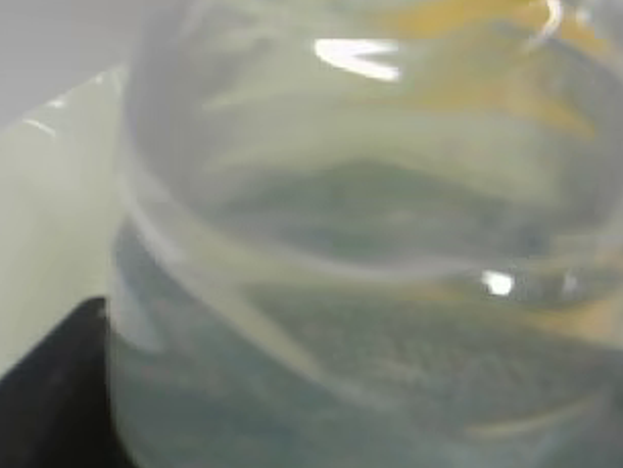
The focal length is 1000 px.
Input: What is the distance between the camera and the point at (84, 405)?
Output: Roughly 10.0 centimetres from the viewpoint.
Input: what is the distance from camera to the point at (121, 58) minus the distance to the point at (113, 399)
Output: 29.1 centimetres farther.
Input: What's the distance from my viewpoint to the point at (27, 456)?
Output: Depth: 8.7 centimetres.
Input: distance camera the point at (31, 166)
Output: Roughly 32.5 centimetres from the viewpoint.
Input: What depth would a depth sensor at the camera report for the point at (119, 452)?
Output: 11.0 centimetres from the camera.
